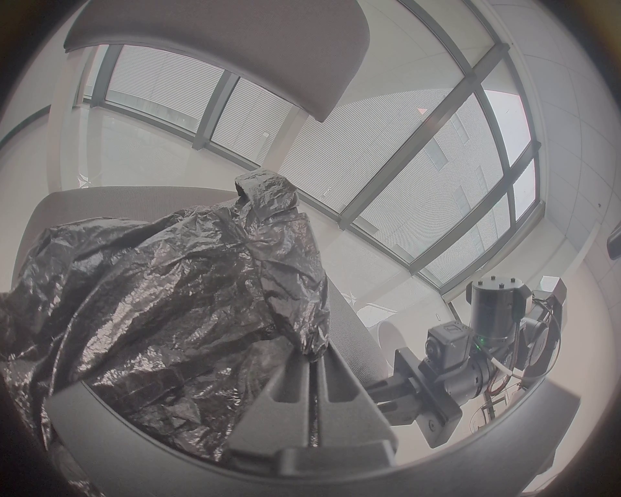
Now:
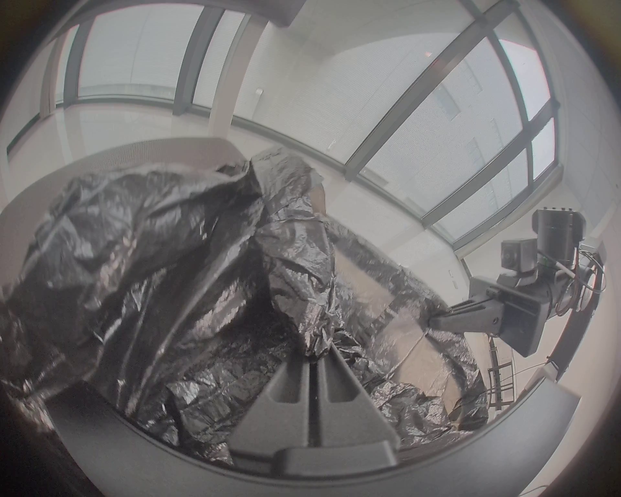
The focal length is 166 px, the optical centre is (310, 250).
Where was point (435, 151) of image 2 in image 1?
[422, 203]
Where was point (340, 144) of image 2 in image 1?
[335, 192]
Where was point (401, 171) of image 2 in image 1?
[390, 221]
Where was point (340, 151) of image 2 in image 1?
[336, 200]
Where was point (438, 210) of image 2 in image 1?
[425, 256]
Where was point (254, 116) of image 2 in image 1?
[263, 162]
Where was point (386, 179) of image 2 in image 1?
[377, 228]
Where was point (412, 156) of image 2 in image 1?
[401, 208]
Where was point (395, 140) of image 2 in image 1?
[386, 193]
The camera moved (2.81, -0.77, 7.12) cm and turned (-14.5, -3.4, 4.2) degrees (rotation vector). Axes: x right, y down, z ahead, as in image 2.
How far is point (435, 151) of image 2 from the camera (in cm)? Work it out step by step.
Same point in image 1: (422, 203)
Lens distortion: too large to triangulate
Estimated depth ≈ 119.2 cm
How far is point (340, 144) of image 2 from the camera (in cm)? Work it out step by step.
Same point in image 1: (335, 192)
Lens distortion: too large to triangulate
Estimated depth ≈ 122.2 cm
